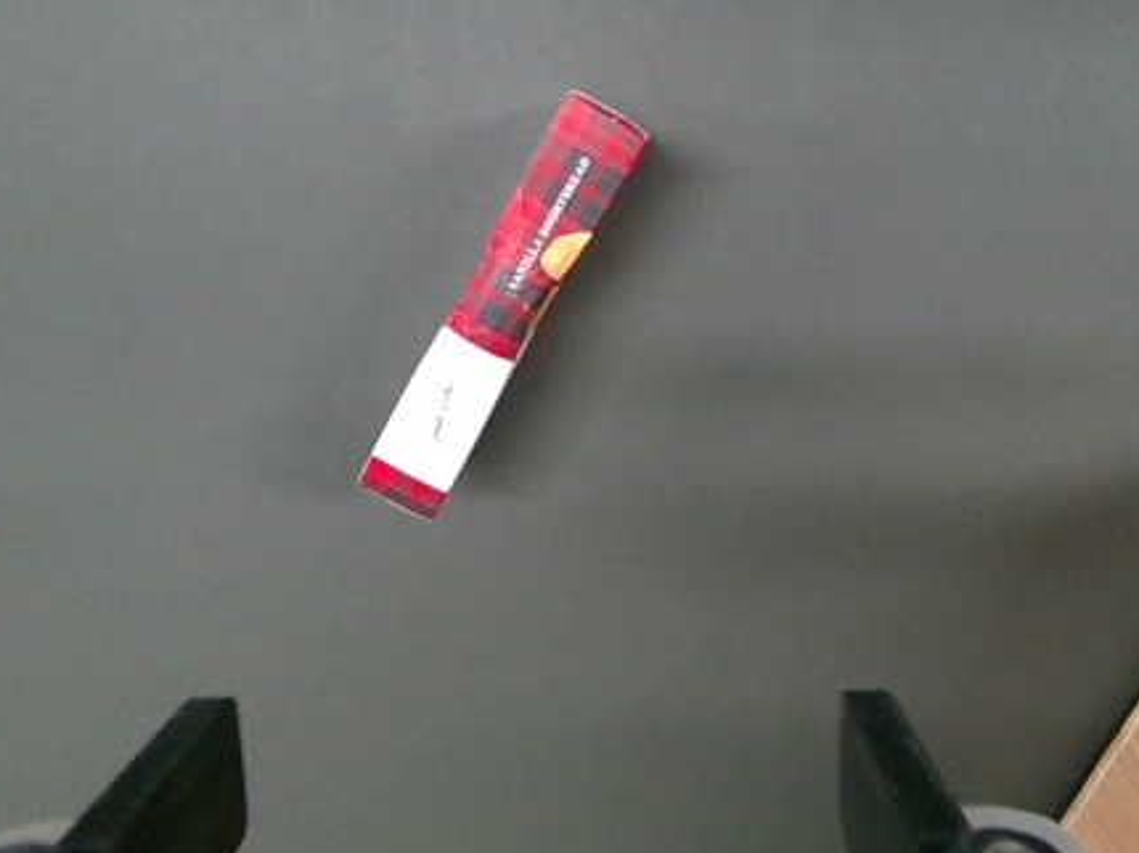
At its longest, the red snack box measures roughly 22.1 cm.
